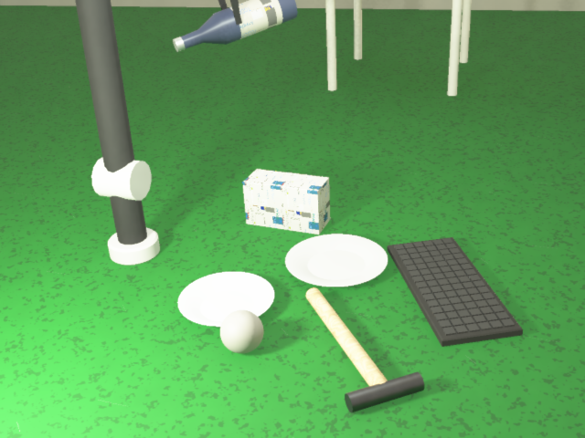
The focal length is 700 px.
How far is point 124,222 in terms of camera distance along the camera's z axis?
1.309 m

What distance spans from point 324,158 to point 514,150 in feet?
1.553

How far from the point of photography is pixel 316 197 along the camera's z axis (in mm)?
1365

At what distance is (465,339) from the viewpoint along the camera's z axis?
106.8 cm

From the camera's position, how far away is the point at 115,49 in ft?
3.885

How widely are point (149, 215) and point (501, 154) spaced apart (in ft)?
2.828

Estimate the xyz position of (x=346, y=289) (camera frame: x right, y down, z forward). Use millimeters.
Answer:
(95, 124, 1222)

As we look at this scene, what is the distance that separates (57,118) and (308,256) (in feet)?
3.862

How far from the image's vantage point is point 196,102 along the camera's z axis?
7.237ft

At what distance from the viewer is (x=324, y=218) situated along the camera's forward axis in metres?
1.418

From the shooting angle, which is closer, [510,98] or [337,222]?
[337,222]

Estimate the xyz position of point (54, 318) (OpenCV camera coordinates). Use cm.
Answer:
(-40.6, 16.9, 118.9)

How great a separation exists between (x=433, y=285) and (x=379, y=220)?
283mm

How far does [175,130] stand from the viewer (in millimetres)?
1991

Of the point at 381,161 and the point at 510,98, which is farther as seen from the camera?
the point at 510,98

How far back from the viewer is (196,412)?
3.176ft

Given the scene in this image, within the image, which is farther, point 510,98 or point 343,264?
point 510,98
